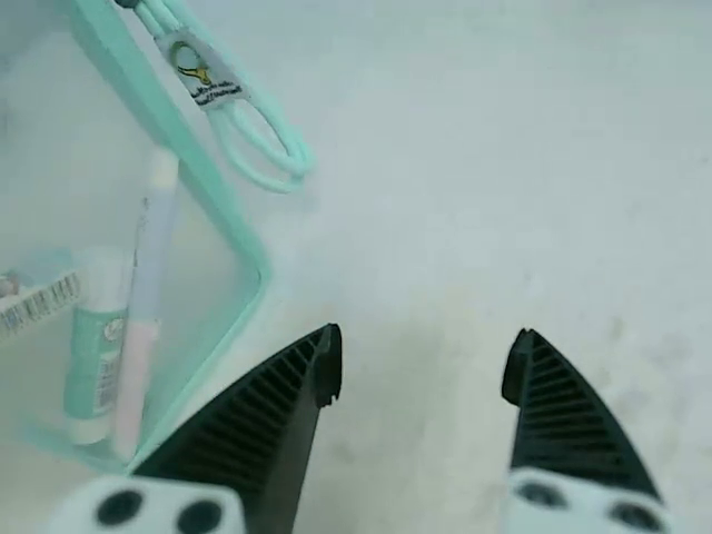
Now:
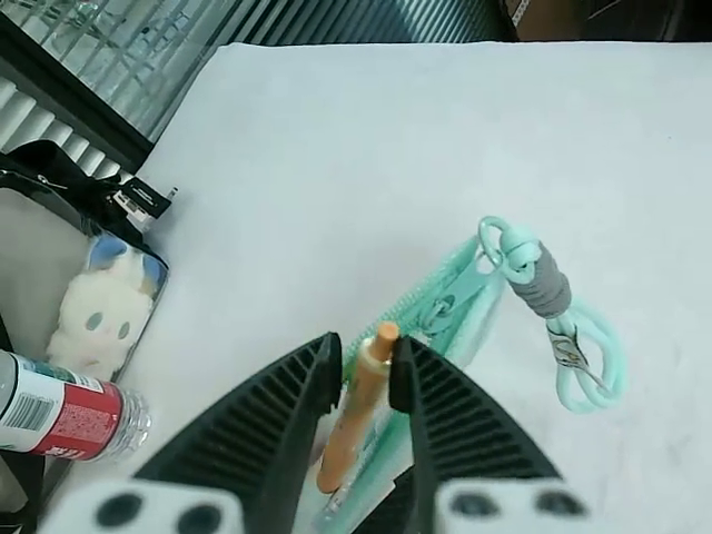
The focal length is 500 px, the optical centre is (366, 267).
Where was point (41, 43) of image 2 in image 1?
out of view
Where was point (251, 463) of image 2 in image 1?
on the gripper
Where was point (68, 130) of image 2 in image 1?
out of view
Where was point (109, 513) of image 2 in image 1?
on the gripper
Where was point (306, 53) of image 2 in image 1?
out of view
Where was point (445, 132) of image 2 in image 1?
[322, 64]
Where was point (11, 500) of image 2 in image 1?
out of view
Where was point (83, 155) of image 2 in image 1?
out of view
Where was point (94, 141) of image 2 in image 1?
out of view
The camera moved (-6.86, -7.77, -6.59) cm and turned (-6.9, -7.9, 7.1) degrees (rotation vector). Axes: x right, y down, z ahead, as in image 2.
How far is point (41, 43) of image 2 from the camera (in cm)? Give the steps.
In image 1: out of view, so can't triangulate
Depth ≈ 52.2 cm
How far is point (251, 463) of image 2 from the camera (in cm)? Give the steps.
In image 1: it moves with the camera, so can't triangulate
Depth ≈ 8.7 cm
